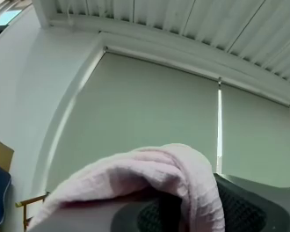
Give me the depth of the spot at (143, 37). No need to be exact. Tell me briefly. The spot at (143, 37) sits about 166cm away.
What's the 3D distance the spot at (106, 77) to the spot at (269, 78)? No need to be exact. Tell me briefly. About 251cm.
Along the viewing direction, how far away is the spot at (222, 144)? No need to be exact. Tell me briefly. It's 139cm away.
